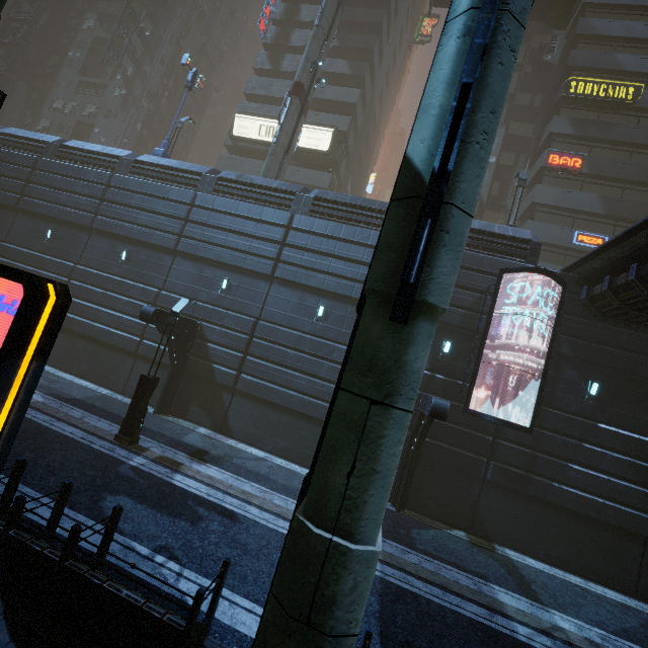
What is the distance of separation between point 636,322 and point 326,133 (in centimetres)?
2743

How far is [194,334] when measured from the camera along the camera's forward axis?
16734 mm

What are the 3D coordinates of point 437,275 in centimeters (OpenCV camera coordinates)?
(98, -41, 278)

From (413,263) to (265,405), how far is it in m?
14.6

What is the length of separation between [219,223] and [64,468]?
13.1 m

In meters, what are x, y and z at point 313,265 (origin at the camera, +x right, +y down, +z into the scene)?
(-0.54, -2.96, 16.45)

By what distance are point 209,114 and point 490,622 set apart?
94269 millimetres

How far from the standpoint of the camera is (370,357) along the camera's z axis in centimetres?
279

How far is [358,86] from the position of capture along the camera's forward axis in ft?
107

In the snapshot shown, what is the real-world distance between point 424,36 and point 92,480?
200 ft

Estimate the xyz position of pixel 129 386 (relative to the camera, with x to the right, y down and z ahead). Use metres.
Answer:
(-10.43, 3.33, 17.34)

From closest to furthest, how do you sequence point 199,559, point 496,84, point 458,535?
point 496,84, point 199,559, point 458,535

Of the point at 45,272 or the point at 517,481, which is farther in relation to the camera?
the point at 45,272

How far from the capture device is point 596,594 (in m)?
11.6

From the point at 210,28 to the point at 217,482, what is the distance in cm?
6147

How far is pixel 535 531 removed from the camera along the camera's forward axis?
13.1 metres

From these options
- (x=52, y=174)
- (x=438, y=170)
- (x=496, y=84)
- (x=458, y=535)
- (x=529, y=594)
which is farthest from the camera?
(x=52, y=174)

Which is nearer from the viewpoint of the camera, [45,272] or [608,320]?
[608,320]

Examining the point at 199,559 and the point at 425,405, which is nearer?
the point at 199,559

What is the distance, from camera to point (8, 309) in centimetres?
1959

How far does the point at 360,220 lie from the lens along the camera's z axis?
16.9 meters

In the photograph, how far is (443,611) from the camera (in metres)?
8.02

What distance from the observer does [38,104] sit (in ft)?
138
